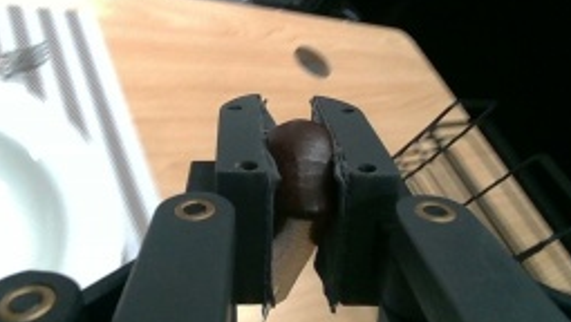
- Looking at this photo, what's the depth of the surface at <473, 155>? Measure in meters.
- 0.639 m.
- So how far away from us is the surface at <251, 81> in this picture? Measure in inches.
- 19.0 in.
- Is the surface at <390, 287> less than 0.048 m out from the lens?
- No.
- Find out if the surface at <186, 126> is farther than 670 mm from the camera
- No.
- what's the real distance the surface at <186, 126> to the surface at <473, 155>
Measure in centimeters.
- 40.2 cm.
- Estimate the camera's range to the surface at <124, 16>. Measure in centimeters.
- 43.7 cm.
